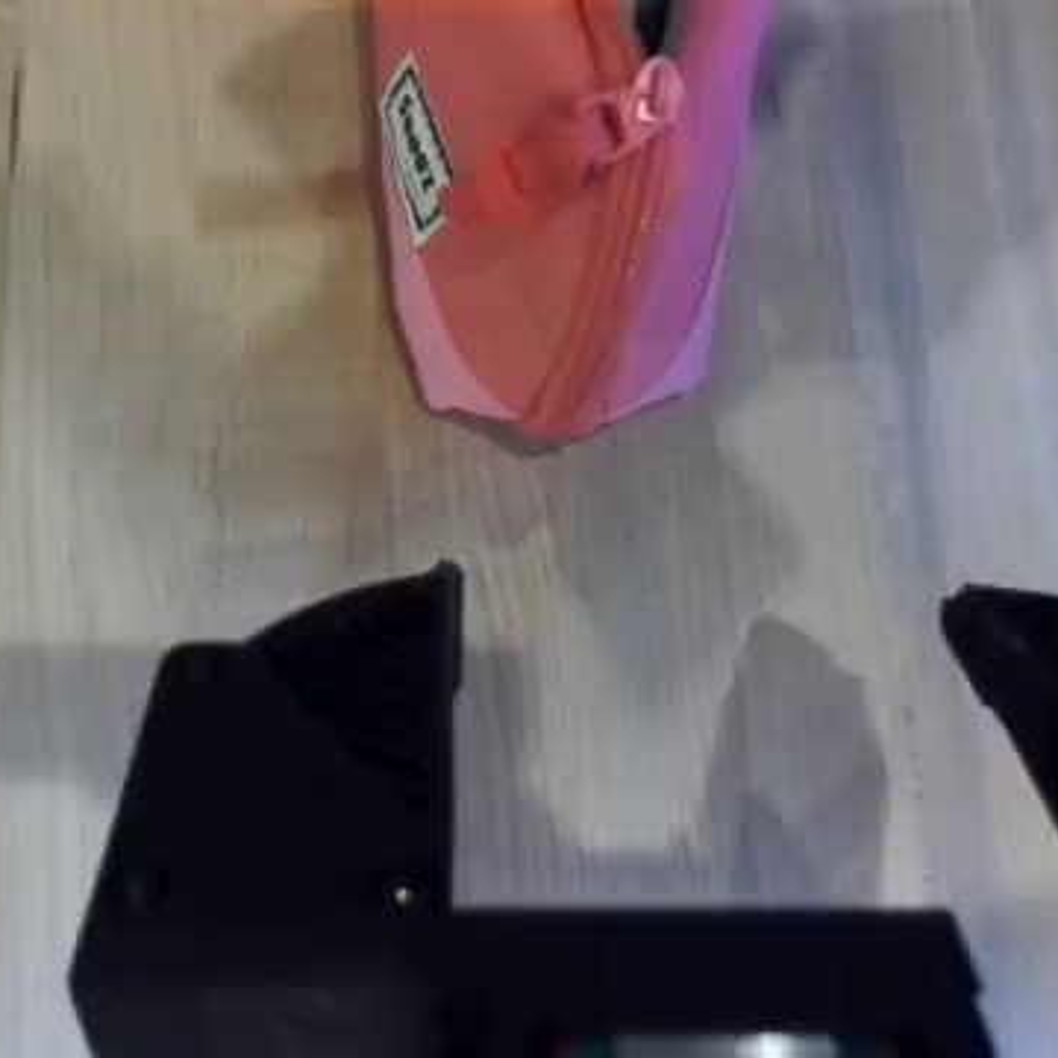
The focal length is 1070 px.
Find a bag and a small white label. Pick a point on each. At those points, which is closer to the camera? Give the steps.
Bag: at (565, 104), depth ~ 20.3 cm
Small white label: at (421, 160), depth ~ 24.6 cm
Comparison: 20.3 < 24.6
Answer: bag
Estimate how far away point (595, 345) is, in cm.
22.7
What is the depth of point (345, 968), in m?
0.103
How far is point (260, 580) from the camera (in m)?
0.259
